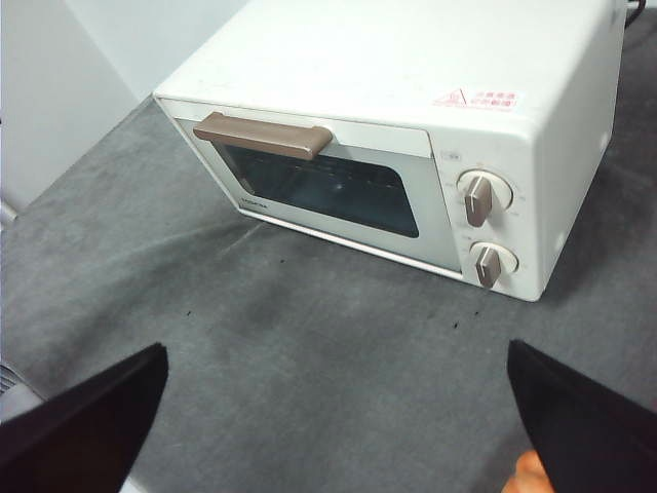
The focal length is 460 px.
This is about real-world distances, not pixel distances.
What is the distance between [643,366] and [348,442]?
233 mm

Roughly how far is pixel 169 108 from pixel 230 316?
22.4cm

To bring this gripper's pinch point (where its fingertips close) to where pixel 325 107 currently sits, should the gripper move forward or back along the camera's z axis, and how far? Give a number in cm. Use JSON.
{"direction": "forward", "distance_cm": 20.7}

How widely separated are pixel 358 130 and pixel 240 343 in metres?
0.269

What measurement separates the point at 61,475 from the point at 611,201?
1.575 feet

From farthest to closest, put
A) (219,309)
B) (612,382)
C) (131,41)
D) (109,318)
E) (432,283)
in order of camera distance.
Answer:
(131,41)
(109,318)
(219,309)
(432,283)
(612,382)

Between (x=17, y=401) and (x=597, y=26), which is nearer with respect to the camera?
(x=597, y=26)

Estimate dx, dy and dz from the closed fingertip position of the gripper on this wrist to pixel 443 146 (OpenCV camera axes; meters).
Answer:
(0.066, -0.091, 0.165)

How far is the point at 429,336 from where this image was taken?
0.417 metres

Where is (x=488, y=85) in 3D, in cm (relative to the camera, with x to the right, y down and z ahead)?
(9.2, -9.7, 28.4)

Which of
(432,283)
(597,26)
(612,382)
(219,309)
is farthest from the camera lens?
(219,309)

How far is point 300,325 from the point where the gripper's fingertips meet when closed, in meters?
0.355

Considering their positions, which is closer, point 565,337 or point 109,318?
point 565,337

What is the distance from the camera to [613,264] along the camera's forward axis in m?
0.401

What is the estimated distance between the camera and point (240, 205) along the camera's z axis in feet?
1.880

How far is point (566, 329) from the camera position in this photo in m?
0.381

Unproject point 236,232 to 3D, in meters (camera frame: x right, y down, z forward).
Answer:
(-0.129, -0.016, 0.594)

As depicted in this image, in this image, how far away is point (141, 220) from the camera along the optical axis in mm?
679

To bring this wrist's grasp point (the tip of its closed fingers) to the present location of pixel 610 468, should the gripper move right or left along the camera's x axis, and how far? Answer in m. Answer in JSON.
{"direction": "right", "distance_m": 0.048}

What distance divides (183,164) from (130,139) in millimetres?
189

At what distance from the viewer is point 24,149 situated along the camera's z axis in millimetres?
1297

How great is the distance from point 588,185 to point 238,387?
0.375 m

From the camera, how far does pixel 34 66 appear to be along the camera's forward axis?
50.15 inches

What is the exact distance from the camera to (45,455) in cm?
7.8

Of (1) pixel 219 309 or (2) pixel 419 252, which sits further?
(1) pixel 219 309

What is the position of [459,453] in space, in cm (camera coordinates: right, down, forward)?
(9.2, 15.7, 35.0)

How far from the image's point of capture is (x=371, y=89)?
323 mm
